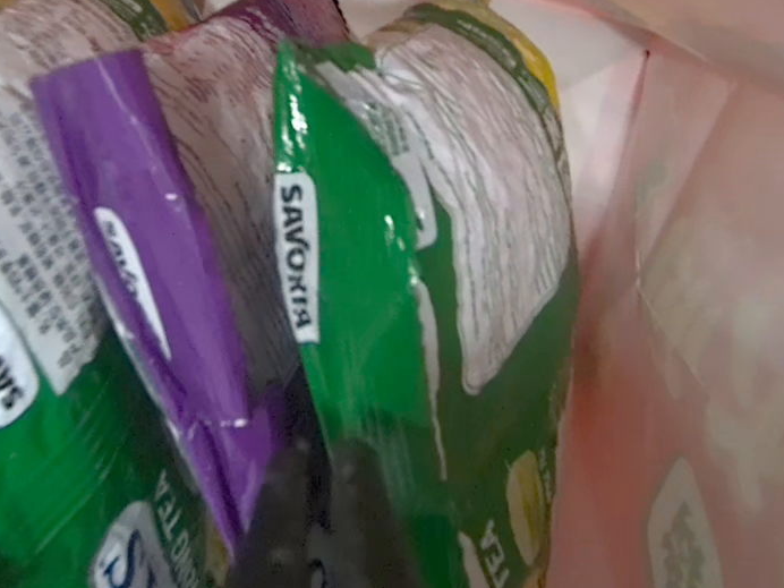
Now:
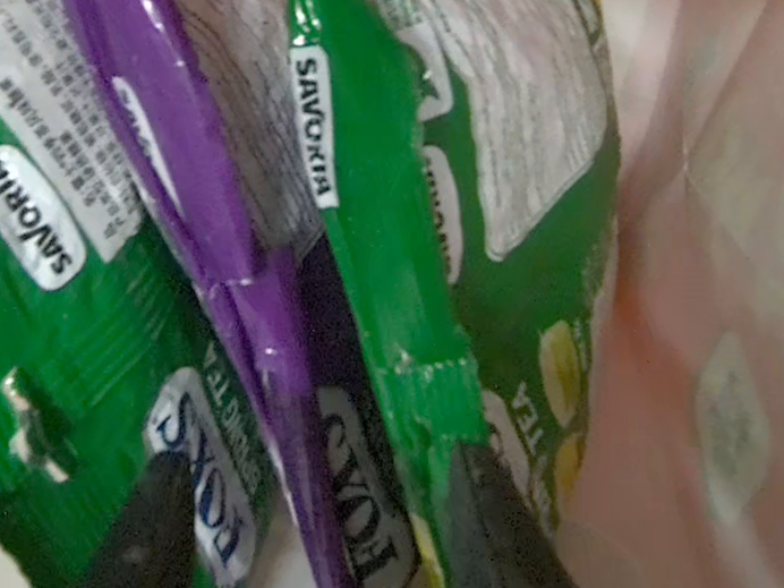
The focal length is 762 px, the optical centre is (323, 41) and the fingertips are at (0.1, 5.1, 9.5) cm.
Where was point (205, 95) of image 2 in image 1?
[204, 231]
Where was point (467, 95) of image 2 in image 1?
[450, 225]
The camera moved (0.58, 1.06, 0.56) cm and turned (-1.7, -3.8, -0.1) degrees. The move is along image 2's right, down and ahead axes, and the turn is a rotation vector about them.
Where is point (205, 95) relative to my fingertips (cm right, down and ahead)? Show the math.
Match in image 1: (204, 231)
Lens distortion: small, but non-square pixels can throw off triangulation
Depth by eye ~ 8.9 cm
Right of the camera = (x - centre x) * depth / focal length = (205 - 323) * 8.9 / 762 = -1.4 cm
Down from the camera = (y - centre y) * depth / focal length = (95 - 41) * 8.9 / 762 = 0.6 cm
From the fingertips = (right, down, depth) - fingertips = (-1.4, 0.6, 8.9) - (0.1, 5.1, 9.5) = (-1.5, -4.5, -0.6) cm
Would closing now pinch that exact spot? no
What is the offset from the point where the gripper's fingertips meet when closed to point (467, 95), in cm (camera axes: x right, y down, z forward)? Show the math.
Match in image 1: (450, 225)
Lens distortion: small, but non-square pixels can throw off triangulation
Depth by eye ~ 11.2 cm
Right of the camera = (x - centre x) * depth / focal length = (467 - 323) * 11.2 / 762 = 2.1 cm
Down from the camera = (y - centre y) * depth / focal length = (95 - 41) * 11.2 / 762 = 0.8 cm
From the fingertips = (right, down, depth) - fingertips = (2.1, 0.8, 11.2) - (0.1, 5.1, 9.5) = (2.0, -4.3, 1.7) cm
Would closing now pinch that exact spot? no
